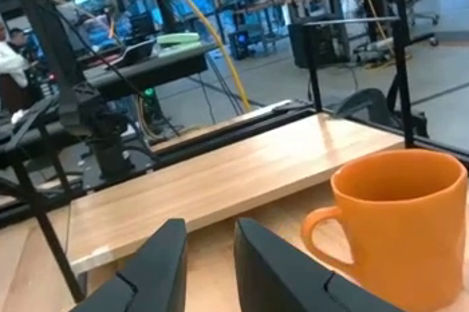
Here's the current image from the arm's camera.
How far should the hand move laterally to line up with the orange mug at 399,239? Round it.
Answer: Right: 6 in.
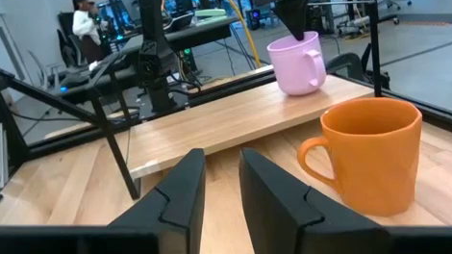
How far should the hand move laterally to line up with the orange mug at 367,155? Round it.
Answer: Right: 6 in.
